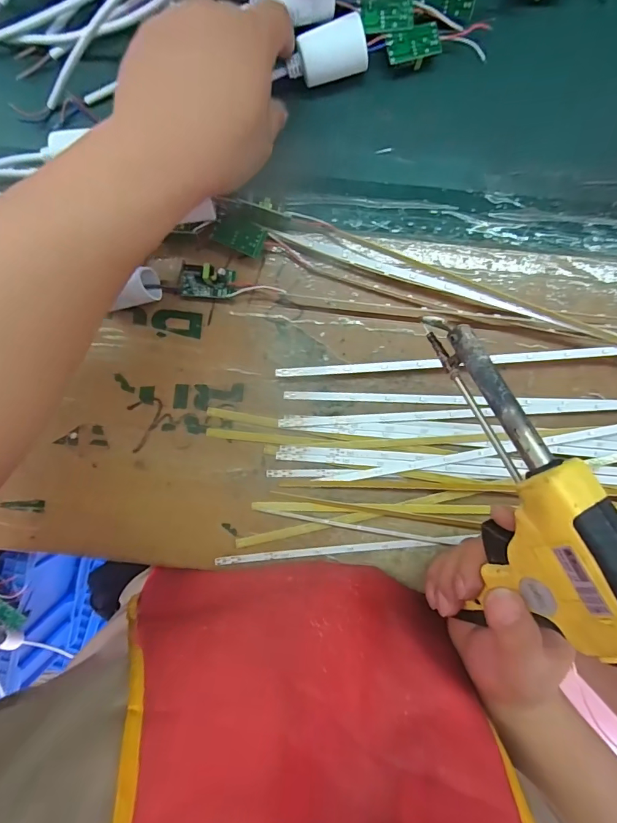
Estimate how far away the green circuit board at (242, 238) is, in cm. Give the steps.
Edges: (215, 224), (264, 246)
True span ≈ 3.9 cm
Span in the image = √((264 - 215)² + (246 - 224)²) = 54 px
Focal length ≈ 420 px
Depth = focal length · true span / span in the image = 420 · 3.9 / 54 = 30.3 cm
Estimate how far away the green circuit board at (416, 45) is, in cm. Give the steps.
Edges: (385, 46), (442, 46)
True span ≈ 3.9 cm
Span in the image = 442 - 385 = 57 px
Depth = focal length · true span / span in the image = 420 · 3.9 / 57 = 28.7 cm
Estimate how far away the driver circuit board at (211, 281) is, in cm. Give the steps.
Edges: (178, 284), (236, 287)
True span ≈ 4.2 cm
Span in the image = √((236 - 178)² + (287 - 284)²) = 58 px
Depth = focal length · true span / span in the image = 420 · 4.2 / 58 = 30.4 cm
